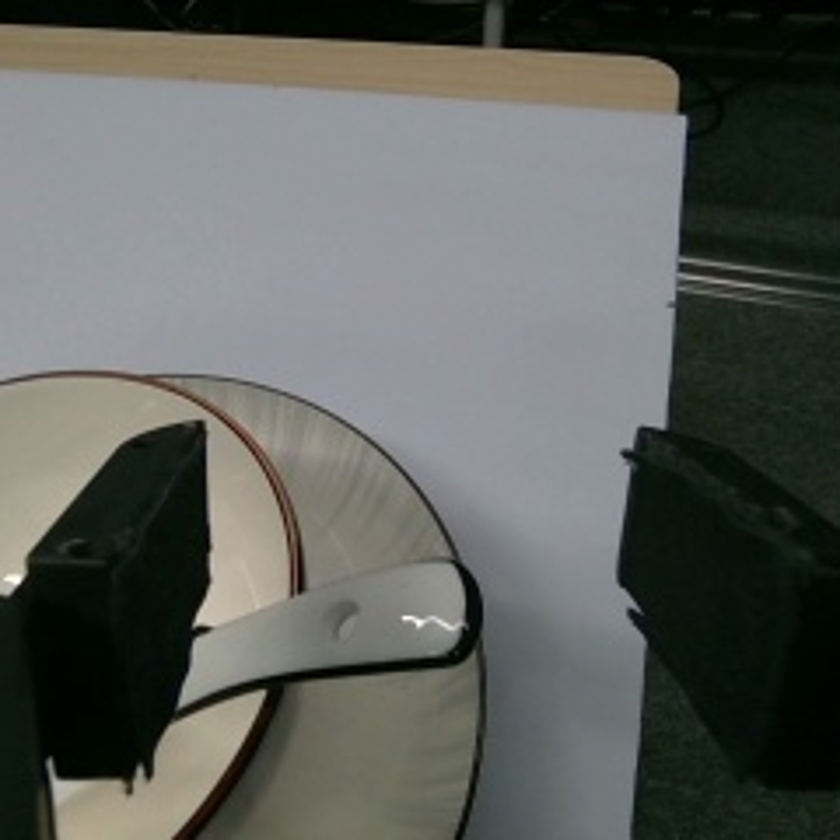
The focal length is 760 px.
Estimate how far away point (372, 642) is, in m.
0.12
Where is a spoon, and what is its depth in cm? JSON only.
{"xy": [344, 642], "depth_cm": 11.7}
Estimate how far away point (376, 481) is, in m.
0.20
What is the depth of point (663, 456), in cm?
9.0
